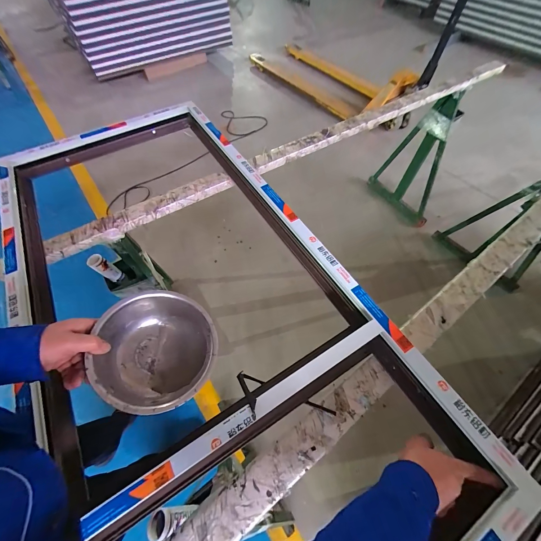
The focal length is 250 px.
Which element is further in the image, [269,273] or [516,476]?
[269,273]

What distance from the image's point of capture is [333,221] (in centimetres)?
182.9

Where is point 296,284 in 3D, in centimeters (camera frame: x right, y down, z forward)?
(15.8, 8.2, 151.4)

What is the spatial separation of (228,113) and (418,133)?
1.770 metres

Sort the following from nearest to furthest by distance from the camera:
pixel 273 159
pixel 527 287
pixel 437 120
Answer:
pixel 273 159 → pixel 437 120 → pixel 527 287

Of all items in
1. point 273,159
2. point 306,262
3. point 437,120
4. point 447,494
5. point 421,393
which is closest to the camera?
point 447,494

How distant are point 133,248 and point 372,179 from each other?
1.700 metres

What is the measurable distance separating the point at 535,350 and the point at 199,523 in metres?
1.739

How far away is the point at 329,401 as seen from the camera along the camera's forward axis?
49.4cm

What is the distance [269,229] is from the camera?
5.453 ft

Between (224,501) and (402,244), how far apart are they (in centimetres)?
175.5

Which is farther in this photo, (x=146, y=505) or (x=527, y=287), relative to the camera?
(x=527, y=287)

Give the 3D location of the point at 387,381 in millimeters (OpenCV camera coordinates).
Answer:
(235, 223, 502)

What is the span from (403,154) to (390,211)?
37.0 centimetres

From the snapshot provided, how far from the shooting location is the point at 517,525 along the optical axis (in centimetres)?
34.9

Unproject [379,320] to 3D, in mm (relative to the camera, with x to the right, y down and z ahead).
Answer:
(222, 102, 513)

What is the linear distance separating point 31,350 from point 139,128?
878mm

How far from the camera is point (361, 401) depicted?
0.488 meters

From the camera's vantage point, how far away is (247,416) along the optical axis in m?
0.419

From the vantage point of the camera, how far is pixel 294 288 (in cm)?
149.8

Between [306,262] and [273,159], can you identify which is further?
[273,159]

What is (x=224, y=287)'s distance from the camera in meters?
1.514

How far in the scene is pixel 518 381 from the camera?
121.6 centimetres
